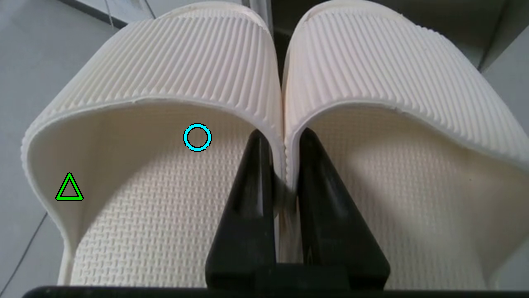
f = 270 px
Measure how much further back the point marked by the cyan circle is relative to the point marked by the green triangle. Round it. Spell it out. two inches
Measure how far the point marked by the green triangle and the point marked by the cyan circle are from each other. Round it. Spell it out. four inches
